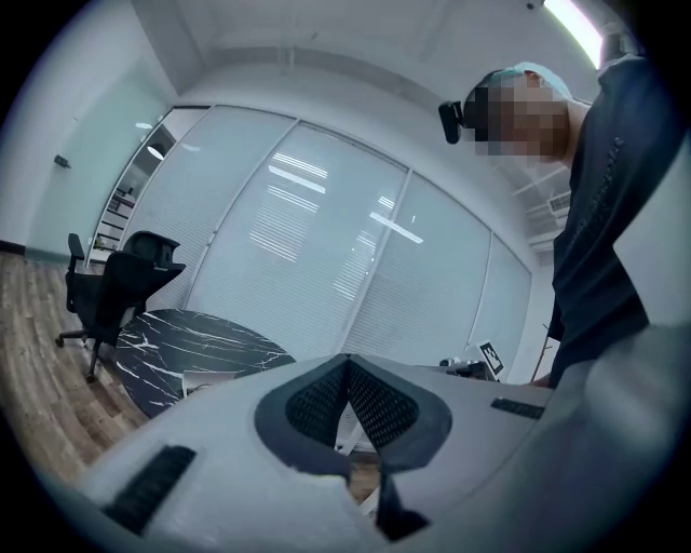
Measure the straight-line distance from the surface at <247, 283> to the surface at <349, 186>. In inches, please. A rough figure will do. -> 39 inches.
Let me know whether the surface at <475, 252> is farther from the camera than 20 inches. Return a boolean. -> True
What's the distance from my viewpoint to the surface at <383, 147> (inches)? A rough figure will do. -> 48 inches.
Tell me the distance between the surface at <383, 147> and the surface at <459, 181>. In inches, please. A rough figure will do. -> 34 inches.
Let me know whether the surface at <247, 283> is farther from the camera than 20 inches. Return a boolean. -> True
